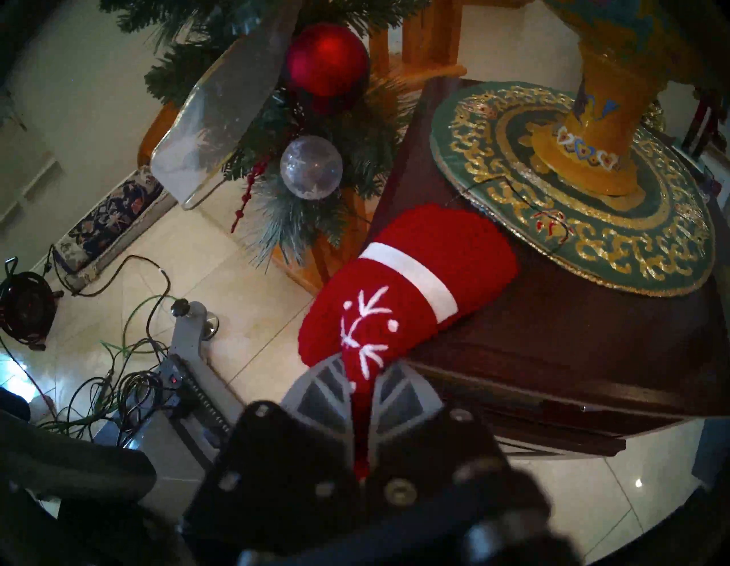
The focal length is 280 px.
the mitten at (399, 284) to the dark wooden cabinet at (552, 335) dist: 8.7 cm
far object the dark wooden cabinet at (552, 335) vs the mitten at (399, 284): The dark wooden cabinet
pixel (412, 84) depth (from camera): 60.7 cm
